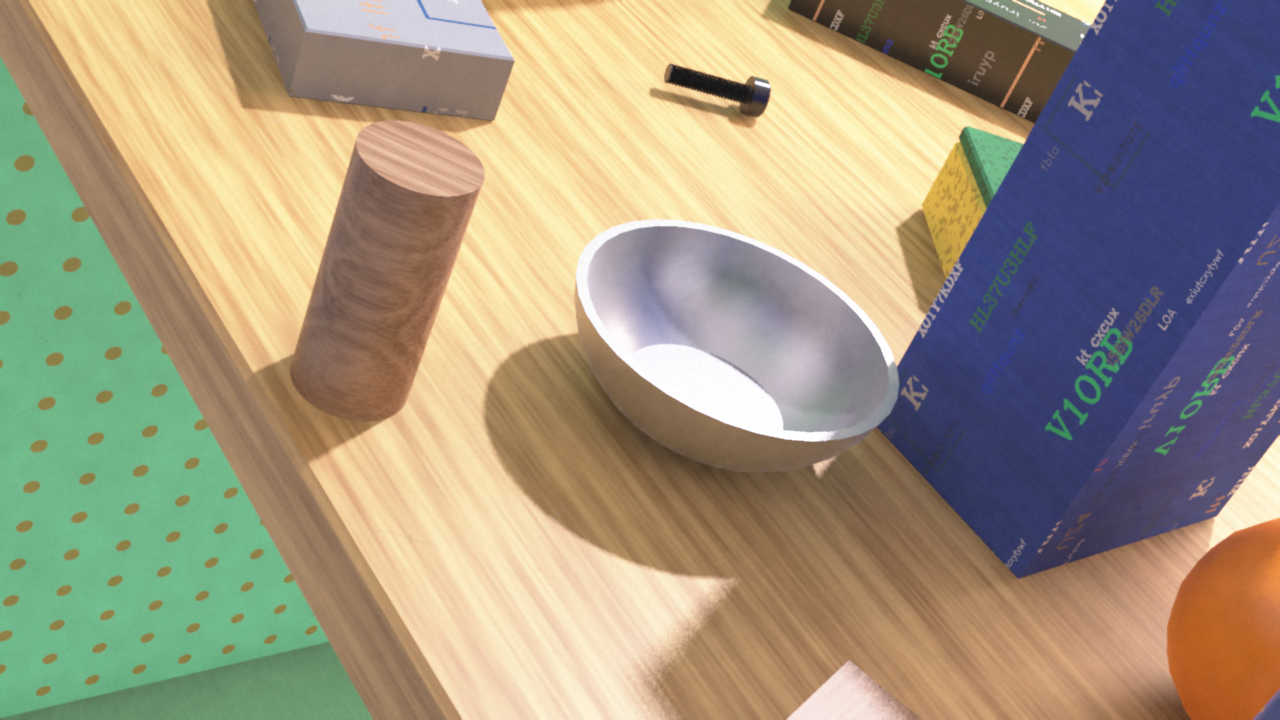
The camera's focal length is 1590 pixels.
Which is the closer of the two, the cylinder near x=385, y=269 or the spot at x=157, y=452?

cylinder near x=385, y=269

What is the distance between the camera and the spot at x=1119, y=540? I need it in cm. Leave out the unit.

47.1

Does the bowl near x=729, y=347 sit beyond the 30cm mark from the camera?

yes

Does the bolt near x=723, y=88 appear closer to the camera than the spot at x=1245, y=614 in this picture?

no

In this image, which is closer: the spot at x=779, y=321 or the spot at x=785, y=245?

spot at x=779, y=321

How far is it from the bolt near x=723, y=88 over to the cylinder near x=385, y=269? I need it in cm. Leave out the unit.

26.9

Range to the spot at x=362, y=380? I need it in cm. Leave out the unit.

39.2

